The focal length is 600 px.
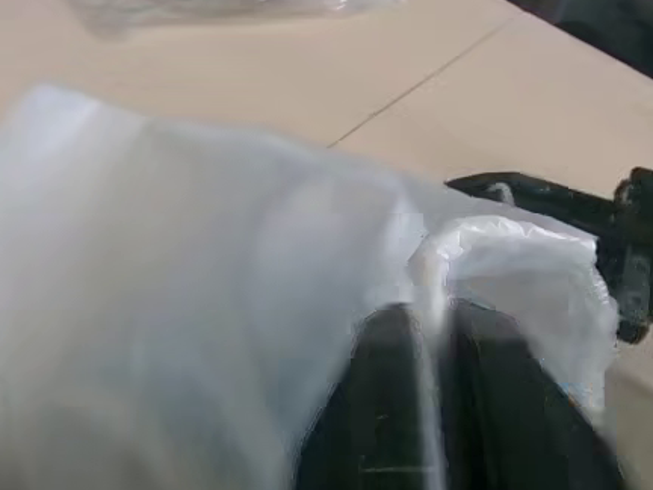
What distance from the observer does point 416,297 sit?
8.9 cm

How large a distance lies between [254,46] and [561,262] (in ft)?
1.045

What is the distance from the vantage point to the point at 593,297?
0.374ft

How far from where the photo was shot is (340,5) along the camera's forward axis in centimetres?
46.5

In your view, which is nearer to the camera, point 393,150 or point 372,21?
point 393,150

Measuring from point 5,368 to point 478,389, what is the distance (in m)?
0.167

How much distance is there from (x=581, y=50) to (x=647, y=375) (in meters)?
0.481

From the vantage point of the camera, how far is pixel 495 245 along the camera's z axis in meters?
0.103

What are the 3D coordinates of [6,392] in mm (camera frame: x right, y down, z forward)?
(-94, 44, 181)

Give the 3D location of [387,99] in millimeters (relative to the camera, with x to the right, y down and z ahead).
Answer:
(40, -93, 389)

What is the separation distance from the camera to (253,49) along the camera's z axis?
0.384 metres

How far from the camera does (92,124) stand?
283mm

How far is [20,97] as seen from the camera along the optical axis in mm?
285

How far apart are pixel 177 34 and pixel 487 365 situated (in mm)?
347

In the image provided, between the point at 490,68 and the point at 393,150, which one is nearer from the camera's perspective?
the point at 393,150

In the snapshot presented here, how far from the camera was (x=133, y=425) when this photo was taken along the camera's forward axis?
18.1cm

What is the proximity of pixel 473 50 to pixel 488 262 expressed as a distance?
1.428 feet

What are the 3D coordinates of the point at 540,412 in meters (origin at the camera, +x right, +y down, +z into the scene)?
(0.024, 0.019, 0.064)

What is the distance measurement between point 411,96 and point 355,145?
3.54 inches

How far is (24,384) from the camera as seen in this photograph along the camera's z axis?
184mm
